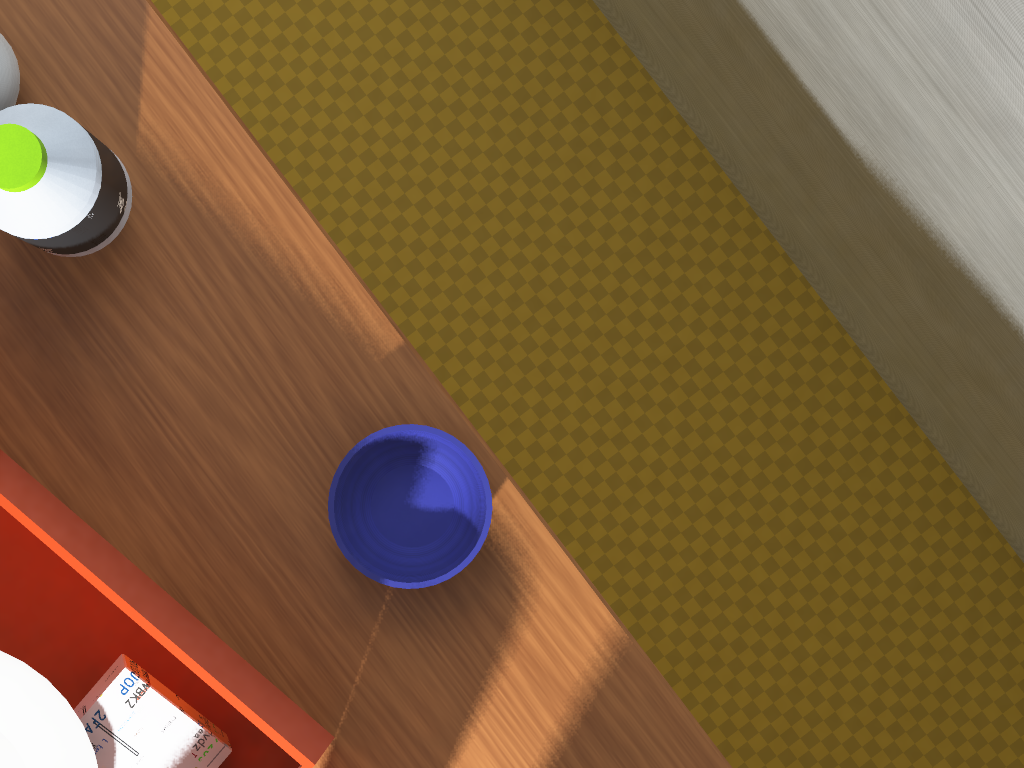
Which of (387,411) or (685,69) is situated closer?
(387,411)

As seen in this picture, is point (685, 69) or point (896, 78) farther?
point (685, 69)

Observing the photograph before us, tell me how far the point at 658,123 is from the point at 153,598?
89.2 centimetres

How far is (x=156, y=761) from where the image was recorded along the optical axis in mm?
1184

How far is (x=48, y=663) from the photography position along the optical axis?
121.9 cm

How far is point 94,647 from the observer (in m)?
1.22

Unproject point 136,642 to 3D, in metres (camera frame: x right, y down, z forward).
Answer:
(-0.194, 0.133, 1.219)

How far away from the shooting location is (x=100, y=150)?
3.784 ft

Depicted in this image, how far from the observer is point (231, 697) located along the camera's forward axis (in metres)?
1.10

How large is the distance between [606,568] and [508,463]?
11.8cm

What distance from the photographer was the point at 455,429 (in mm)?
1227

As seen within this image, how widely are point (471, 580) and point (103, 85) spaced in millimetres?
322

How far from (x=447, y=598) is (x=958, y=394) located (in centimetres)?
60.1

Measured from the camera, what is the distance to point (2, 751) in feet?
3.83

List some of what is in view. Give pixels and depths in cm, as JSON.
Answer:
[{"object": "bowl", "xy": [410, 506], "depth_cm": 122.1}]

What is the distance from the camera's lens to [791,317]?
194.3cm

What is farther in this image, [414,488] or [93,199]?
[414,488]

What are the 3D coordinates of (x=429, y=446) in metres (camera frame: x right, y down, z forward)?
(-0.042, 0.032, 1.213)
